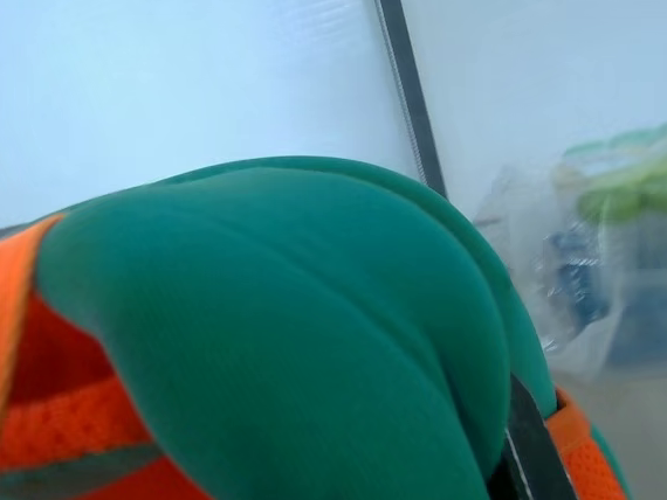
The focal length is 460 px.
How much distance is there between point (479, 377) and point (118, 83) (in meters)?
0.87

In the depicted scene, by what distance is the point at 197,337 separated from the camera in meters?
0.06

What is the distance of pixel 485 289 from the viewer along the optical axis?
0.07 meters

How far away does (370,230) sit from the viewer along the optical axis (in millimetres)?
73

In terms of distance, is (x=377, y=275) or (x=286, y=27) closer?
(x=377, y=275)

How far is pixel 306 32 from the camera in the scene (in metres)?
0.74

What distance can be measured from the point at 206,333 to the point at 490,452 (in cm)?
4.3

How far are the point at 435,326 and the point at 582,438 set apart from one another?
0.152ft

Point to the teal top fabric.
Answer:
(296, 321)

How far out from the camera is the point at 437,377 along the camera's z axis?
0.06 metres

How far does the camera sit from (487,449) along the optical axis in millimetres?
64

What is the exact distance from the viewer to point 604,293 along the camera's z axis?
0.31 m

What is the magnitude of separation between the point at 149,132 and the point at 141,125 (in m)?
0.02

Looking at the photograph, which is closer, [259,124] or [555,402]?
[555,402]

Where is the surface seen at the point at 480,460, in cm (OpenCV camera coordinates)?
(2.1, 3.0, 6.4)

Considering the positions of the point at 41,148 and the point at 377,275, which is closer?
the point at 377,275

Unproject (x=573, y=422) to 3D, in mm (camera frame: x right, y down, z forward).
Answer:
(46, 33, 88)

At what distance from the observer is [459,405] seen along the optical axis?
6.4 cm
